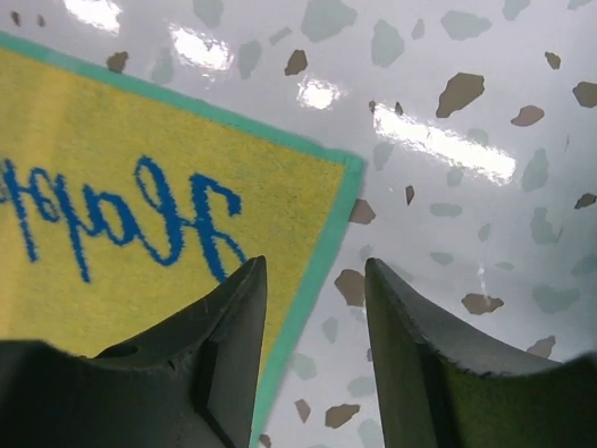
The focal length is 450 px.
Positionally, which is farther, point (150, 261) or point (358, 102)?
point (150, 261)

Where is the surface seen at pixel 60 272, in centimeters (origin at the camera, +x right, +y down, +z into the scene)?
(-11.9, 2.4, 22.9)

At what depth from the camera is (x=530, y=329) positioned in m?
0.214

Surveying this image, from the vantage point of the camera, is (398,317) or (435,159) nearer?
(398,317)

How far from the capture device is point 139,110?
20.7 cm

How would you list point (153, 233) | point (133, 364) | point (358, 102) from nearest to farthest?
point (133, 364)
point (358, 102)
point (153, 233)

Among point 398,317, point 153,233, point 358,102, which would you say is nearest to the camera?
point 398,317

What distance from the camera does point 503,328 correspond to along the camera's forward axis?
215 millimetres

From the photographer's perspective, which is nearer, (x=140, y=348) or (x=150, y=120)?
(x=140, y=348)

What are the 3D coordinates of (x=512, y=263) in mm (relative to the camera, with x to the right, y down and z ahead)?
(102, 19, 208)

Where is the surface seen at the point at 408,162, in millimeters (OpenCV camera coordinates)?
(50, -28, 202)

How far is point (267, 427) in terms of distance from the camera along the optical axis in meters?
0.239

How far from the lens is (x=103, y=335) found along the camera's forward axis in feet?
0.767

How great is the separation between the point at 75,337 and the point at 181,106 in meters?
0.132

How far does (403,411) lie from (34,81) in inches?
8.49

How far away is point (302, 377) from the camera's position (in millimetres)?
231

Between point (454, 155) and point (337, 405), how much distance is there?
0.139 m

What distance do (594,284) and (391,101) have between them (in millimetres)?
131

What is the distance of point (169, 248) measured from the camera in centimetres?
22.0

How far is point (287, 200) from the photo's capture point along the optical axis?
210 millimetres

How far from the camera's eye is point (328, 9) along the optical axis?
0.191 metres

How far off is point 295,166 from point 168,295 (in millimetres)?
91

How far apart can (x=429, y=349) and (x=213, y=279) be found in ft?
0.530
